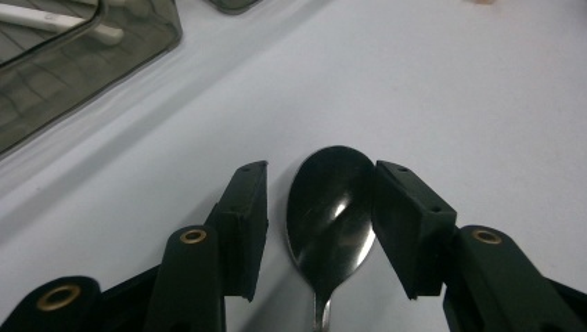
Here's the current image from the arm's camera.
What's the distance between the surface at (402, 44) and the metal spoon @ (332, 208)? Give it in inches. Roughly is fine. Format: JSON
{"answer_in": 5}
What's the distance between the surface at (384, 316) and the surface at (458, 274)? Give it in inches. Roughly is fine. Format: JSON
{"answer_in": 2}
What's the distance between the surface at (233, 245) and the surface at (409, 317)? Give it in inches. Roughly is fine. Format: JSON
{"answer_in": 3}
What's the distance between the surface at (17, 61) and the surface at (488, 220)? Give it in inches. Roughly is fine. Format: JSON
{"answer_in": 7}
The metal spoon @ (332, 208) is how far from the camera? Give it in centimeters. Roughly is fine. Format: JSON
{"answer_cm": 10}
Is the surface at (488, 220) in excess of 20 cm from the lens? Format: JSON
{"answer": false}
